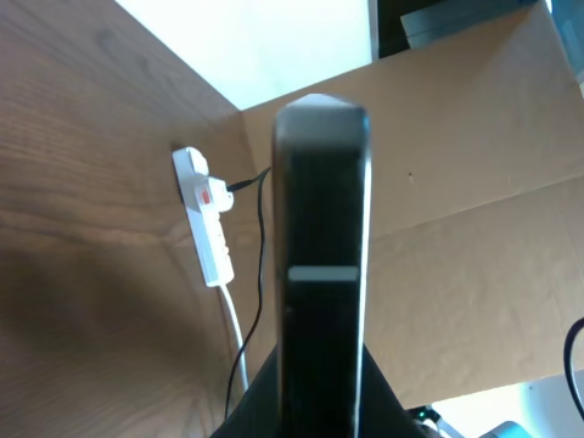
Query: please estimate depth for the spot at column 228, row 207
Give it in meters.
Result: The depth is 0.597 m.
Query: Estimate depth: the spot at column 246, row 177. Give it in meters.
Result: I'd say 0.933 m.
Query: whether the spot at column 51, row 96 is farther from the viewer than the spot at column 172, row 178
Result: no
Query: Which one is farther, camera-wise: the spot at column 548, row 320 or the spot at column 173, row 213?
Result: Probably the spot at column 548, row 320.
